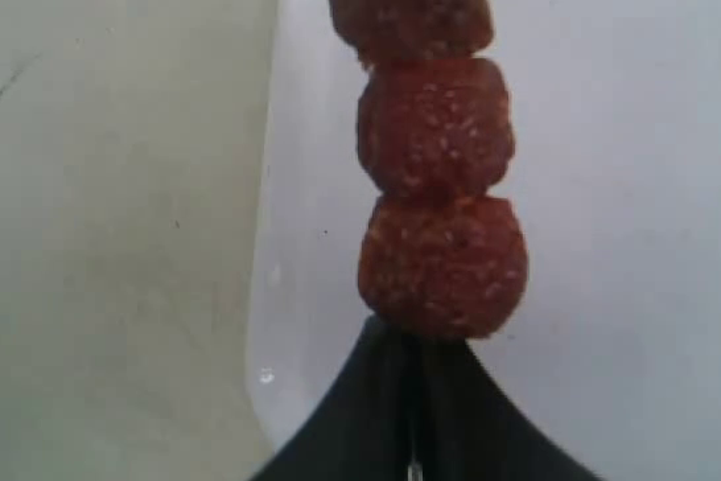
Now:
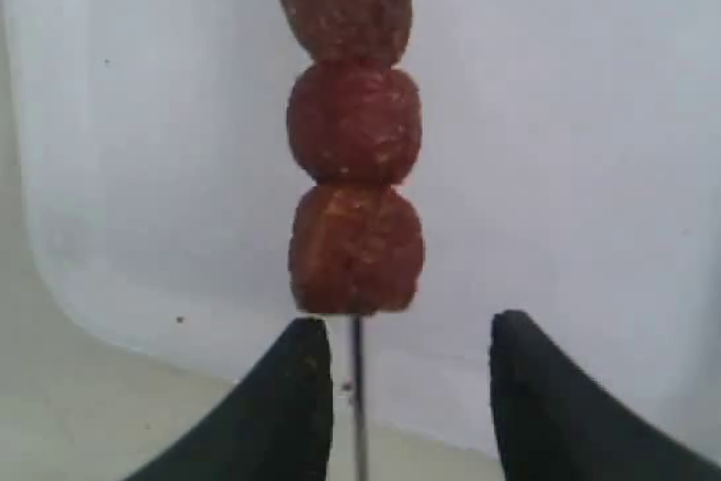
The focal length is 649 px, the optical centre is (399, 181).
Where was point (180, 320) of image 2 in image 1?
hidden
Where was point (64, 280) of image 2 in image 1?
[266, 400]
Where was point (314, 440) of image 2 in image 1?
on the gripper
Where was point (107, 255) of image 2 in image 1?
[302, 387]
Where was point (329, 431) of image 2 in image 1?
on the gripper
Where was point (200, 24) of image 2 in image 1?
hidden
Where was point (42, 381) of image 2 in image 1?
[236, 475]
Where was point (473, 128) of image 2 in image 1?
[627, 359]
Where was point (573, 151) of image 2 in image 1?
out of view
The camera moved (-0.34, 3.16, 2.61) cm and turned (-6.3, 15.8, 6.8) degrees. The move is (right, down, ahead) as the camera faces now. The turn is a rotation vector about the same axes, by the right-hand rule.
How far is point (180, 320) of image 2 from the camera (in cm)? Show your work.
Match in image 1: hidden, so can't triangulate
Depth ≈ 18.2 cm
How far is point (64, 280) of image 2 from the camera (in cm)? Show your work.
Match in image 1: (266, 400)
Lens distortion: small
Without the rotation = (266, 400) rotated by (6.3, -15.8, -6.8) degrees = (97, 365)
Shift in y = 365 - 280 = 85 px
Pixels from centre = 365 - 181 = 184 px
Depth = (focal length × move down - pixels from centre × move ahead) / shift = (649 × 3.16 - 184 × 2.61) / 85 = (2050.84 - 480.24) / 85 = 1570.6 / 85 = 18.5 cm
